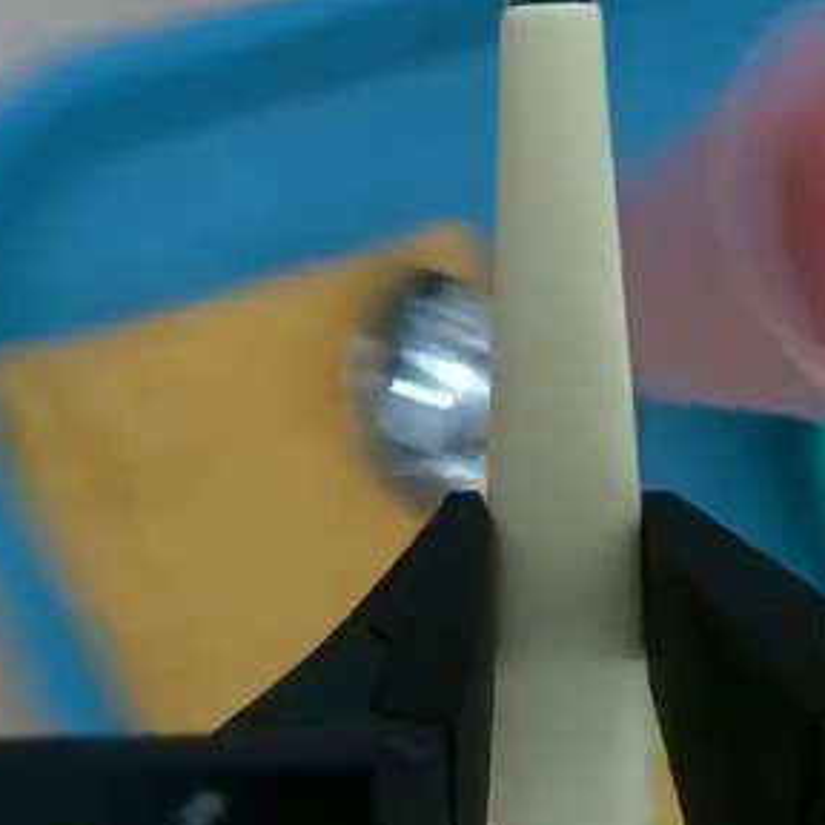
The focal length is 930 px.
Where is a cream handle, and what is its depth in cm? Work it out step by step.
Location: (571, 697)
Edge pixels: (490, 437), (633, 434)
Size in pixels = sqrt((633 - 490)^2 + (437 - 434)^2) = 143 px
Physical size: about 1.5 cm
Distance from the camera = focal length * physical size / size in pixels = 930 * 1.5 / 143 = 9.8 cm
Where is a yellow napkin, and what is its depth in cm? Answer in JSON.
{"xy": [222, 534], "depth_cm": 20.7}
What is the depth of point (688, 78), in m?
0.278
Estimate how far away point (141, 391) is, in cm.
20.0
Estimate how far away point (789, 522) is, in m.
0.277
